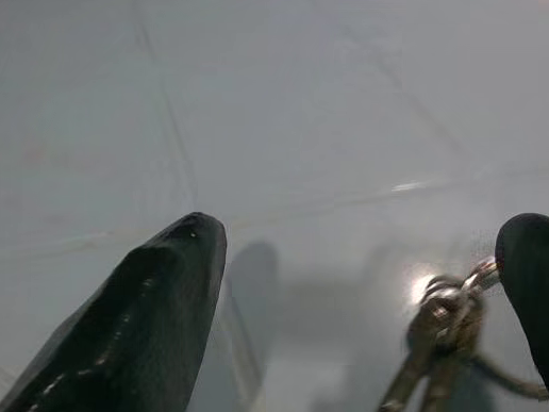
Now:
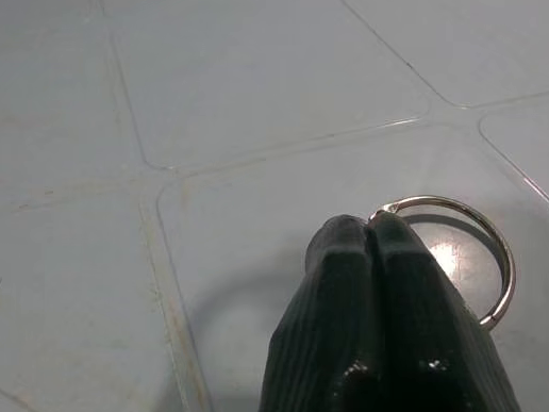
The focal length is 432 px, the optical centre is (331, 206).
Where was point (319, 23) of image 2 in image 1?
[351, 82]
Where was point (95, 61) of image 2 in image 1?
[144, 105]
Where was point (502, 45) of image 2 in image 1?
[518, 113]
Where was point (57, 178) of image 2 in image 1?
[114, 217]
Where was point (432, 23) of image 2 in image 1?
[454, 88]
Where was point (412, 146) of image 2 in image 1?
[440, 206]
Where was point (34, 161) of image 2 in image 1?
[91, 199]
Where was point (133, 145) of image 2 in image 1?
[183, 189]
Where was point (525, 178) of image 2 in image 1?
hidden
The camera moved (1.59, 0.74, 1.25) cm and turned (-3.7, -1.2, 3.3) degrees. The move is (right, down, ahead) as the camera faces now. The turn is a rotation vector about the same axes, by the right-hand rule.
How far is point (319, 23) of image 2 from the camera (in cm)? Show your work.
In image 1: (351, 82)
Lens distortion: small
Without the rotation = (351, 82) rotated by (3.7, 1.2, -3.3) degrees = (352, 50)
Parallax in x = 352 - 319 = 33 px
Pixels from centre = 352 - 331 = 21 px
Depth = (focal length × move right - pixels from centre × move ahead) / parallax = (432 × 1.59 - 21 × 1.25) / 33 = (686.88 - 26.25) / 33 = 660.63 / 33 = 20.0 cm
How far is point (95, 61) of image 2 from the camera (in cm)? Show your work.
In image 1: (144, 105)
Lens distortion: small
Without the rotation = (144, 105) rotated by (3.7, 1.2, -3.3) degrees = (145, 87)
Parallax in x = 145 - 95 = 50 px
Pixels from centre = 145 - 331 = -186 px
Depth = (focal length × move right - pixels from centre × move ahead) / parallax = (432 × 1.59 - (-186) × 1.25) / 50 = (686.88 - (-232.5)) / 50 = 919.38 / 50 = 18.4 cm
